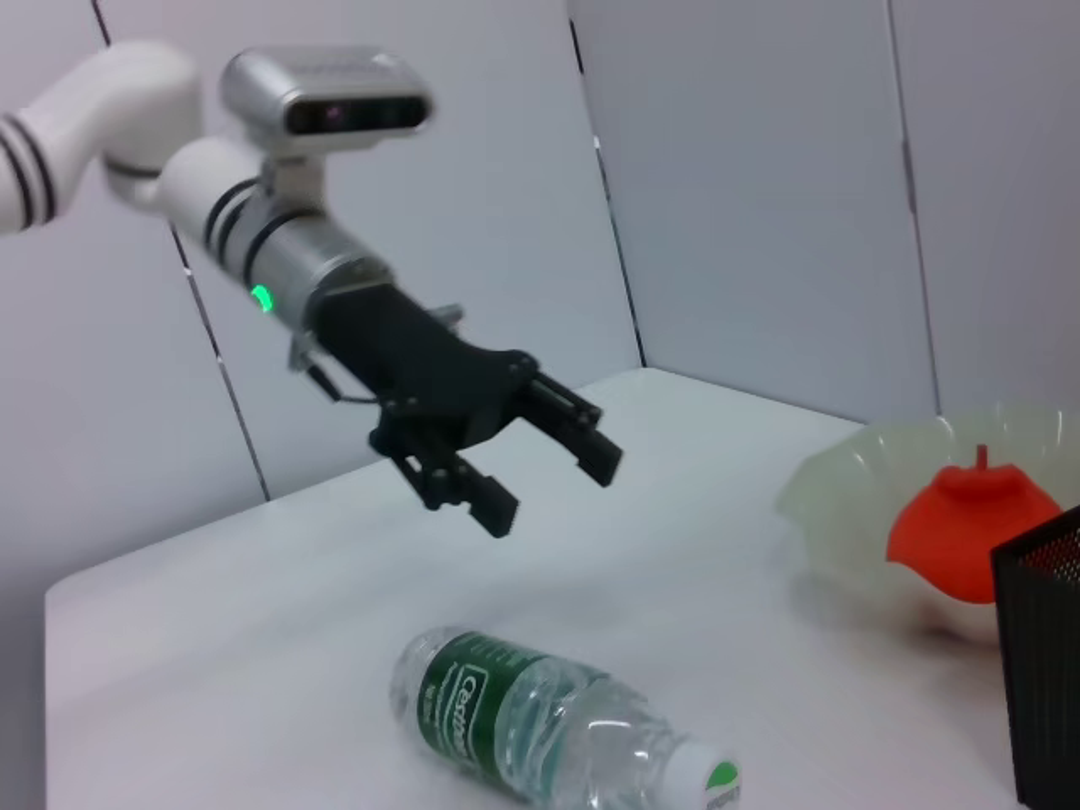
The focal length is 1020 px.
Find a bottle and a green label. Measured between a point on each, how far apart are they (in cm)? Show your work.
Bottle: pixel (537, 724), depth ≈ 43.3 cm
Green label: pixel (475, 670), depth ≈ 46.3 cm
Offset across the image ≈ 3.2 cm
Depth offset = 46.3 - 43.3 = 3.0 cm
Straight-line distance = √(offset across the image² + depth offset²) = √(3.2² + 3.0²) = 4.4 cm
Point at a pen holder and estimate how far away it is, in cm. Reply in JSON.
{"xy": [1036, 566], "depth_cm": 36.9}
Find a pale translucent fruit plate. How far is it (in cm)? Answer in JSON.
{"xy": [849, 490], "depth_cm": 59.9}
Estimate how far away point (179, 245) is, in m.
0.878
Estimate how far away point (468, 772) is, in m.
0.489
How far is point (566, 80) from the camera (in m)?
0.974
